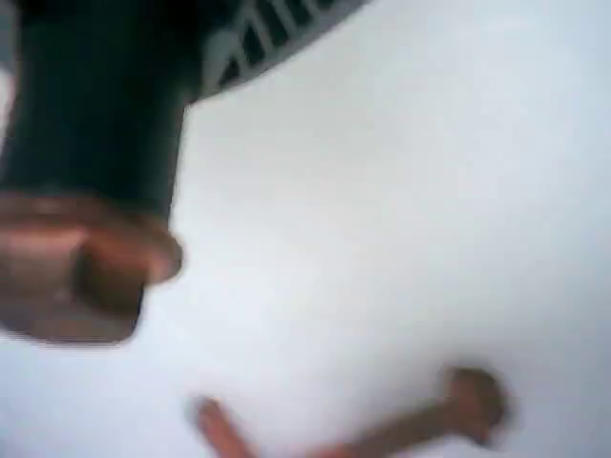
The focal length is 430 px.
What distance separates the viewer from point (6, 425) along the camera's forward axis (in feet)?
0.521

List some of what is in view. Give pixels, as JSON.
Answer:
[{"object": "black sleeve", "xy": [94, 104]}]
